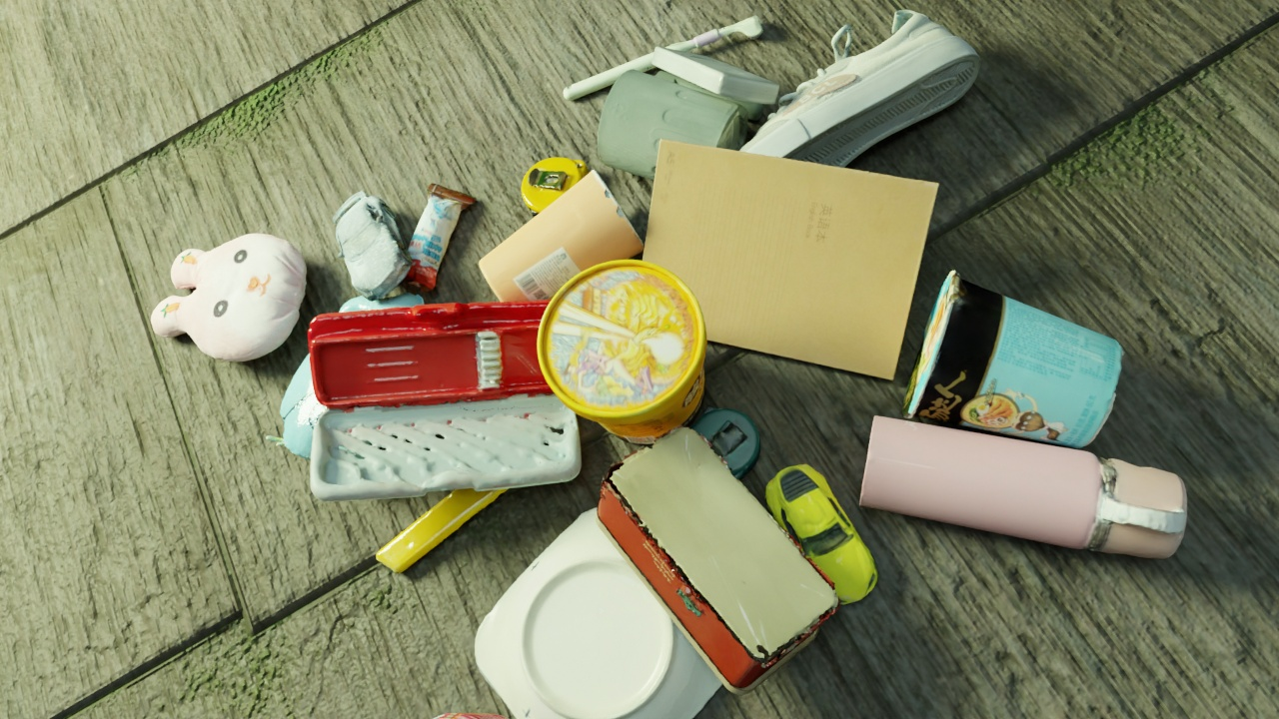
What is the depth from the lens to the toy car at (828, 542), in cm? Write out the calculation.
Opposite edges: (781, 470), (866, 596)
Real size across the view ≈ 10.8 cm
Size in the image = √((866 - 781)² + (596 - 470)²) = 152 px
Focal length ≈ 920 px
Distance from the camera = focal length × real size / size in the image = 920 × 10.8 / 152 = 65.4 cm
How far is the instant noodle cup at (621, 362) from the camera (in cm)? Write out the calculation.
Opposite edges: (632, 259), (632, 442)
Real size across the view ≈ 13.6 cm
Size in the image = 442 - 259 = 183 px
Distance from the camera = focal length × real size / size in the image = 920 × 13.6 / 183 = 68.4 cm
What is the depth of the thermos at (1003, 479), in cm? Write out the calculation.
Opposite edges: (865, 460), (1186, 518)
Real size across the view ≈ 21.8 cm
Size in the image = √((1186 - 865)² + (518 - 460)²) = 326 px
Distance from the camera = focal length × real size / size in the image = 920 × 21.8 / 326 = 61.5 cm
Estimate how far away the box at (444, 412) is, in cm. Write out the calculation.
Opposite edges: (312, 429), (578, 427)
Real size across the view ≈ 20.5 cm
Size in the image = √((578 - 312)² + (429 - 427)²) = 266 px
Distance from the camera = focal length × real size / size in the image = 920 × 20.5 / 266 = 70.9 cm
